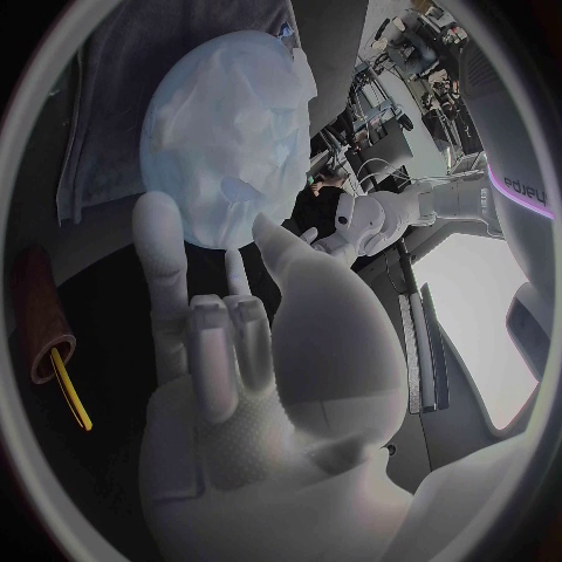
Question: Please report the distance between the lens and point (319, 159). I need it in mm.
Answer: 1314 millimetres, roughly.

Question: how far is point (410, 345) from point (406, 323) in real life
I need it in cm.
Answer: Straight line: 7.4 centimetres.

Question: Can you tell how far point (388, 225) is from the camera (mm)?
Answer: Maybe 333 millimetres.

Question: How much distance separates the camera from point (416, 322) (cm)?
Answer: 44.4 centimetres.

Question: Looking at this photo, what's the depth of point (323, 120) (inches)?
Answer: Somewhere near 19.4 inches.

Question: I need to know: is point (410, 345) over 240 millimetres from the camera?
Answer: yes

